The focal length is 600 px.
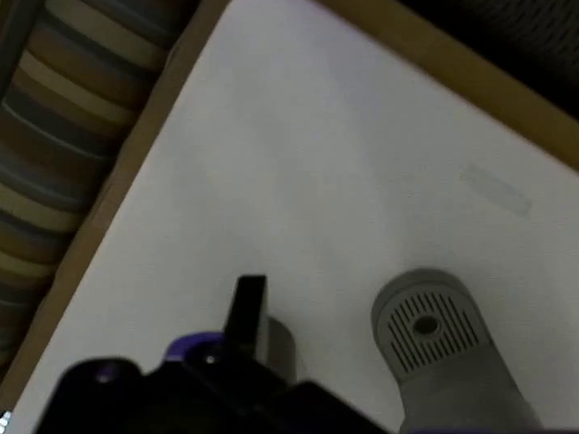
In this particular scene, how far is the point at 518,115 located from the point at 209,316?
1.222 ft

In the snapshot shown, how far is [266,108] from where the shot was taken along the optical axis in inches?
21.91

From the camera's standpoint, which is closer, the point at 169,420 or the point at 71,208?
the point at 169,420

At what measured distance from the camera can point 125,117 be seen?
2.084 feet

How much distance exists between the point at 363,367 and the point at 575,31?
40.1 centimetres

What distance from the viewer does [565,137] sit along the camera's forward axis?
562 mm

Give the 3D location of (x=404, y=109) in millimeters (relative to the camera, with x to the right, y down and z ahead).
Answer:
(107, -100, 551)

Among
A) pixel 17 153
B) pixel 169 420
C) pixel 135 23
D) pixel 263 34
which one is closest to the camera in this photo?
pixel 169 420

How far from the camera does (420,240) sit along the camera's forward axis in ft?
1.957

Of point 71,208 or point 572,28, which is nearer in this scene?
point 572,28

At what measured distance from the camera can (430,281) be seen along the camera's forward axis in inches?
23.34

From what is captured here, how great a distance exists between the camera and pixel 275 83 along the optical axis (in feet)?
1.799

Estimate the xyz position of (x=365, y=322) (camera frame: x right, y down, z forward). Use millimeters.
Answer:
(81, 113, 632)

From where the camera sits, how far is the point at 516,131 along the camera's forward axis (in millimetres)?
561

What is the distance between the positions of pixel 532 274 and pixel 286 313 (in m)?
0.261

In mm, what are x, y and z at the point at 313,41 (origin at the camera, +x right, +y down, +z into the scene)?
(21, -156, 534)

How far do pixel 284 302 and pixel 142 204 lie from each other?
17.6 centimetres

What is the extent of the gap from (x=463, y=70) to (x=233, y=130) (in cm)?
22.1

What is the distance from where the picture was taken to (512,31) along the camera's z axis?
1.793 ft

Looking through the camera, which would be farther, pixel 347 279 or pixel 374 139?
pixel 347 279

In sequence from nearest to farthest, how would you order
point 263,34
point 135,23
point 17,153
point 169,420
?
point 169,420
point 263,34
point 135,23
point 17,153

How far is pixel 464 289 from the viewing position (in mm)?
606

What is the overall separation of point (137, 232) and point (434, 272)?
0.303 m
